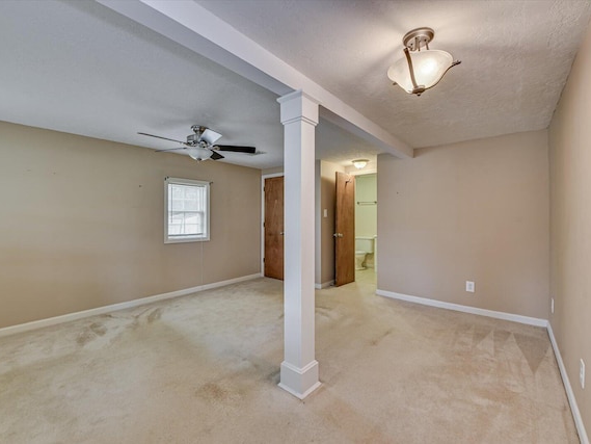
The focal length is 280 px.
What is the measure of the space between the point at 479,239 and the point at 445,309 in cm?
102

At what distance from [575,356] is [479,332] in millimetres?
1256

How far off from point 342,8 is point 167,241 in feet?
12.7

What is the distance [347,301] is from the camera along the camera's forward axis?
13.4ft

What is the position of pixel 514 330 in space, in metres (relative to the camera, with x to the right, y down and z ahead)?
(2.38, 1.18, 3.12)

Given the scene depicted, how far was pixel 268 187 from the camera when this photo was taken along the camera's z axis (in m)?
5.68

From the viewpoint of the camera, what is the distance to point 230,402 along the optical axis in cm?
187

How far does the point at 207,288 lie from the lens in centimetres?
475

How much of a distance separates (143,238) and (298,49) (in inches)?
136

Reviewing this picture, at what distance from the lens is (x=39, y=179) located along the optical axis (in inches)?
123

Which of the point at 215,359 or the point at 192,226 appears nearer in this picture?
the point at 215,359

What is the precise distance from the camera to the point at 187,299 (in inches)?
163

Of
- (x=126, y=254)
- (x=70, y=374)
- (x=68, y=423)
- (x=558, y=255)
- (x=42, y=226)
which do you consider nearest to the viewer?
(x=68, y=423)

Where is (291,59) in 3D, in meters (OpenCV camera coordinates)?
(-0.03, -1.02, 1.76)

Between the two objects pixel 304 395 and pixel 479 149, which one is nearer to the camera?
pixel 304 395

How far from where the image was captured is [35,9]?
1356mm

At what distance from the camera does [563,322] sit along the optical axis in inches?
90.6

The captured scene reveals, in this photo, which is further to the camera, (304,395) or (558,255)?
(558,255)

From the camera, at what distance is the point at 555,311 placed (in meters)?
2.76

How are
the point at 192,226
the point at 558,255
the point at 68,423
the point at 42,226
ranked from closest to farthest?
the point at 68,423 < the point at 558,255 < the point at 42,226 < the point at 192,226

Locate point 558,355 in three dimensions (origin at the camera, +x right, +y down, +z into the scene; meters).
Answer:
(2.24, 1.14, 2.46)

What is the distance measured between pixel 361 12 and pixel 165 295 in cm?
420

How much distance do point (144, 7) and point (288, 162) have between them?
1145mm
